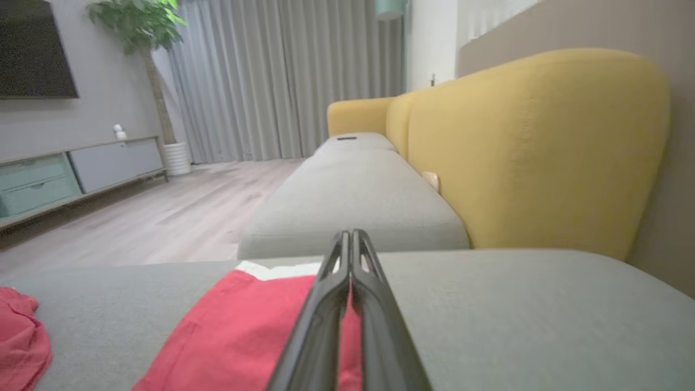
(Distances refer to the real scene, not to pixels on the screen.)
Give an estimate of the distance between the spot at pixel column 390, row 267 and the spot at pixel column 171, row 125. Roughly is fine. Say it as you would aloud.
Answer: Three thousand six hundred seventy-six millimetres.
How far into the scene is the spot at pixel column 415, row 262, counting from the camera? Roughly is fine. Say it as you would aloud.
Answer: Three hundred ninety-four millimetres.
What's the z-distance of the curtains near column 271, row 81 from the camera? Roughly is fine. Say it as you would aloud.
Answer: Three thousand four hundred seventy millimetres.
Which has the larger distance to the camera, the spot at pixel column 576, row 189 or the spot at pixel column 171, row 125?
Answer: The spot at pixel column 171, row 125.
Between the spot at pixel column 390, row 267 and the spot at pixel column 500, row 180, which is further from where the shot was taken?
Answer: The spot at pixel column 500, row 180.
